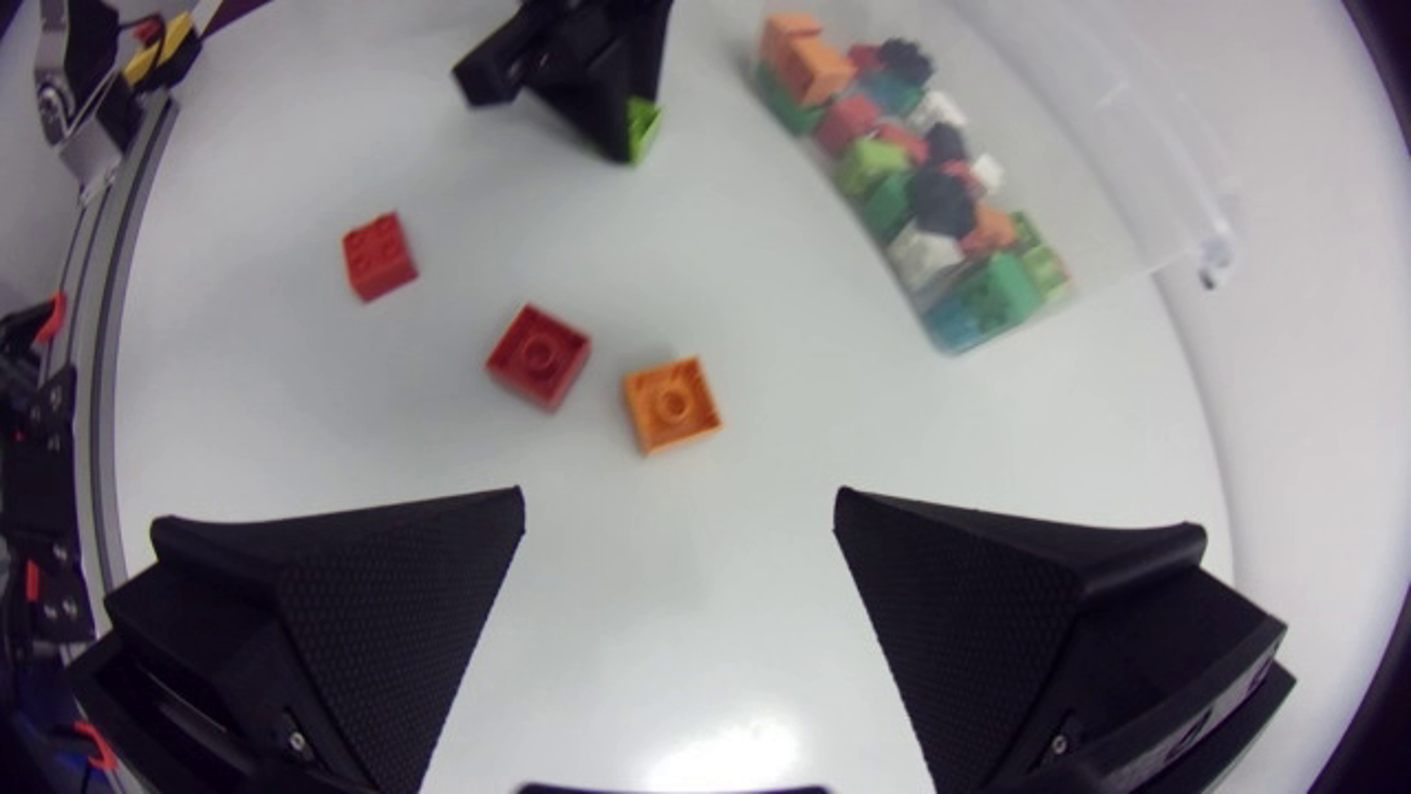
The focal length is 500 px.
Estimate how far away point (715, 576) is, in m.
0.197
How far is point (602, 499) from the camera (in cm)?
20.0
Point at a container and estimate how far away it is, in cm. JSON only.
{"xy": [1010, 142], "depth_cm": 15.2}
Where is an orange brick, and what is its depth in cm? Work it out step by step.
Location: (673, 411)
Opposite edges: (657, 366), (682, 439)
Span in pixels = sqrt((682 - 657)^2 + (439 - 366)^2) = 77 px
Physical span ≈ 3.1 cm
Distance from the camera = focal length * physical span / span in pixels = 500 * 3.1 / 77 = 20.1 cm
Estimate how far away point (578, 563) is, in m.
0.189
